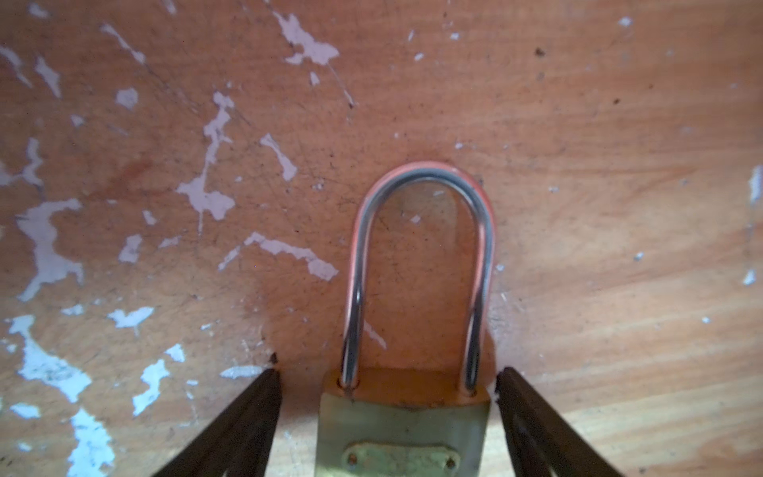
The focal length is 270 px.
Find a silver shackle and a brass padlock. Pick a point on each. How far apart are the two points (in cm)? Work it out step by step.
Silver shackle: pixel (411, 173), depth: about 8.5 cm
Brass padlock: pixel (401, 423), depth: about 8.5 cm
Gap across the image: about 7.4 cm
Depth gap = 8.5 - 8.5 = 0.0 cm
Straight-line distance = sqrt(gap across the image^2 + depth gap^2) = sqrt(7.4^2 + 0.0^2) = 7.4 cm
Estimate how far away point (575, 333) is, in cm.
10.2
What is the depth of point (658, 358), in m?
0.11
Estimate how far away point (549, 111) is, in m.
0.09
